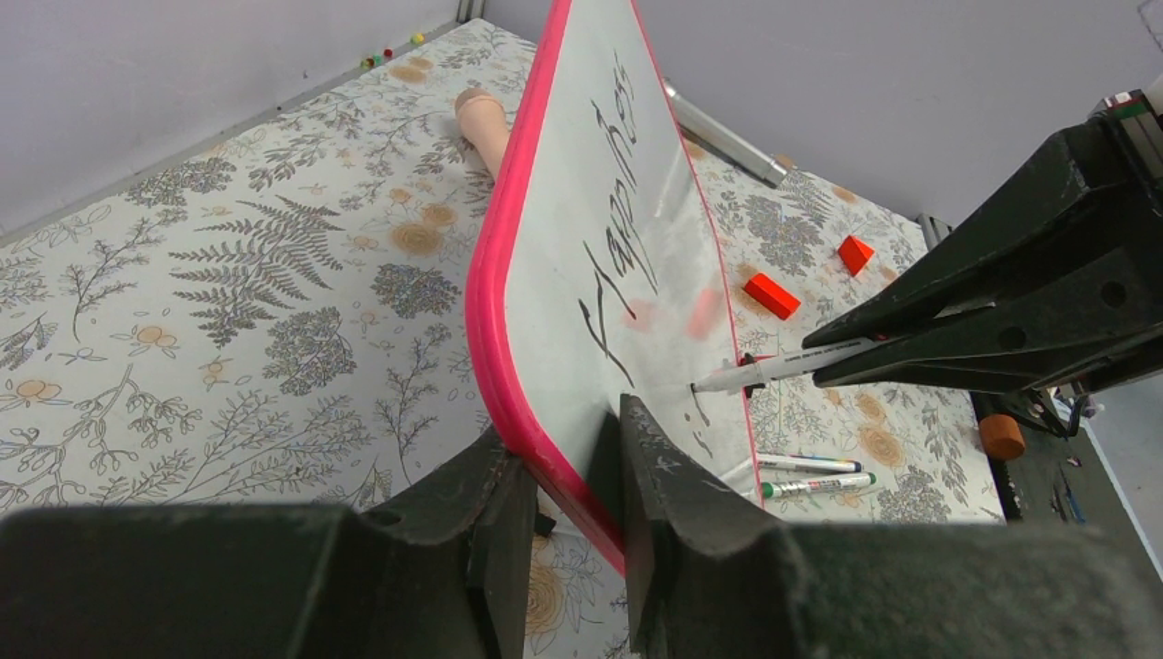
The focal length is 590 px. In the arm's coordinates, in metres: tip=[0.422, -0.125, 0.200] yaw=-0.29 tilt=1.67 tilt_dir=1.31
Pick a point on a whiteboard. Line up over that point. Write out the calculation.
Whiteboard: pixel (595, 302)
Where the gripper would land: (575, 410)
Offset right in the picture ~ 0.001 m
Offset up in the picture ~ 0.027 m
Picture right, in the arm's axes = (cos(yaw), sin(yaw)) = (cos(-0.29), sin(-0.29)) = (0.958, -0.286)
Picture up, in the arm's axes = (-sin(yaw), cos(yaw)) = (0.286, 0.958)
Move = offset right * picture right + offset up * picture up = 0.001 * (0.958, -0.286) + 0.027 * (0.286, 0.958) = (0.009, 0.026) m
Target = tip + move = (0.422, -0.125) + (0.009, 0.026) = (0.431, -0.099) m
Distance to move = sqrt(0.009**2 + 0.026**2) = 0.028 m
Lined up to begin with (within 0.02 m)? 0.028 >= 0.02, so no
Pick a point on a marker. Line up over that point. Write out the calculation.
Marker: pixel (845, 481)
Where the gripper would land: (575, 410)
Offset right in the picture ~ 0.256 m
Offset up in the picture ~ 0.138 m (as if seen from straight overhead; perspective puts the point's pixel below the landing spot)
Picture right, in the arm's axes = (cos(yaw), sin(yaw)) = (cos(-0.29), sin(-0.29)) = (0.958, -0.286)
Picture up, in the arm's axes = (-sin(yaw), cos(yaw)) = (0.286, 0.958)
Move = offset right * picture right + offset up * picture up = 0.256 * (0.958, -0.286) + 0.138 * (0.286, 0.958) = (0.285, 0.059) m
Target = tip + move = (0.422, -0.125) + (0.285, 0.059) = (0.707, -0.066) m
Distance to move = sqrt(0.285**2 + 0.059**2) = 0.291 m
Lined up to begin with (within 0.02 m)? 0.291 >= 0.02, so no
